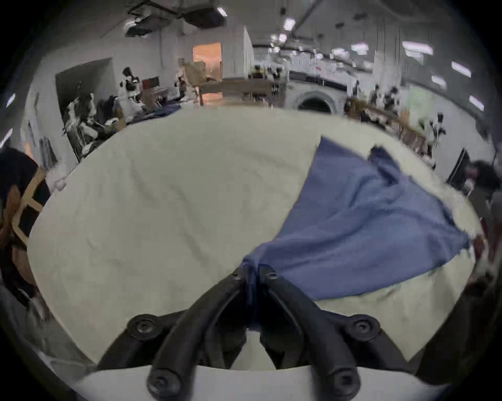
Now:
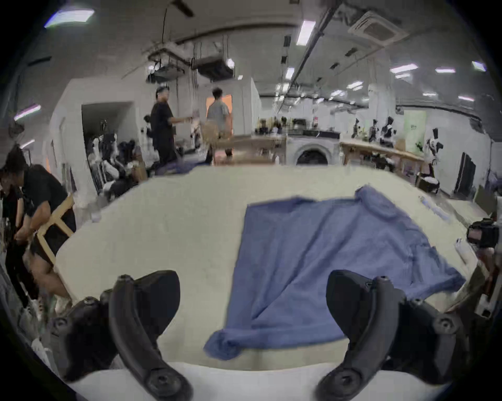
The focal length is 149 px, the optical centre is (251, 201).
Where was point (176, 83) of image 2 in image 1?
[159, 33]
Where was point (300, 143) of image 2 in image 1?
[302, 89]
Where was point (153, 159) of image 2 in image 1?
[135, 112]
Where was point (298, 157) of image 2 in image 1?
[298, 104]
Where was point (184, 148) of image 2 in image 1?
[168, 97]
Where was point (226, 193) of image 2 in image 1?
[219, 131]
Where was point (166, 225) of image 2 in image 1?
[137, 176]
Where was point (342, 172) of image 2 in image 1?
[352, 125]
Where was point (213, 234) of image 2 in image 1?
[206, 182]
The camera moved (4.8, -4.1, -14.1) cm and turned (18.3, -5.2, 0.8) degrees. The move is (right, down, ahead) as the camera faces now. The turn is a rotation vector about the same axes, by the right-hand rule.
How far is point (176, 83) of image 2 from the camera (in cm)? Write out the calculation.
Match in image 1: (159, 33)
Lens distortion: too large to triangulate
Depth by eye: about 422.5 cm
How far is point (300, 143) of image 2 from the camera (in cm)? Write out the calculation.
Match in image 1: (302, 89)
Lens distortion: too large to triangulate
Depth by eye: about 136.1 cm
